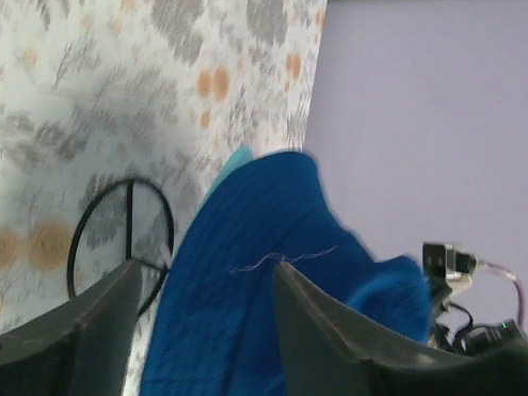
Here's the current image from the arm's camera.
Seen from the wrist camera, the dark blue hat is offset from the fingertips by 3 millimetres to the right.
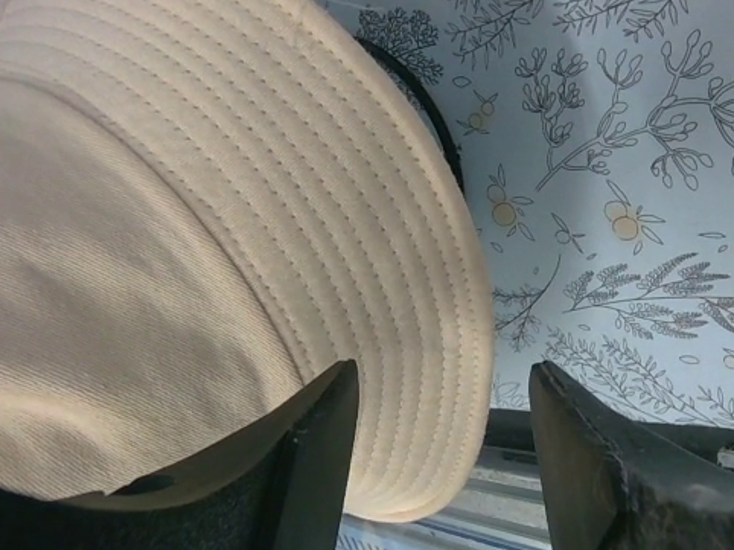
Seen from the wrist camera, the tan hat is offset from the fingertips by 60 millimetres to the left.
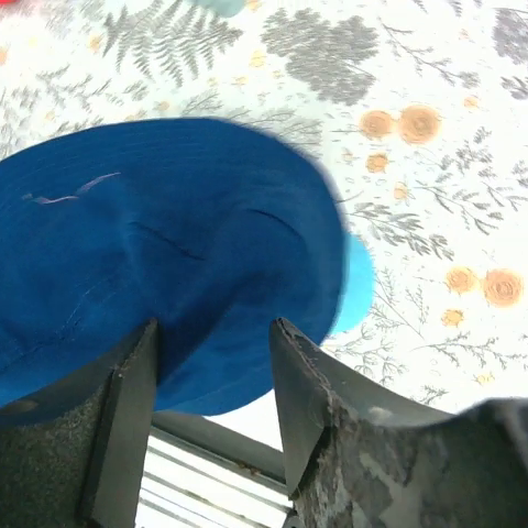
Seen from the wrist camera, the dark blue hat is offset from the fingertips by 86 millimetres to the left.
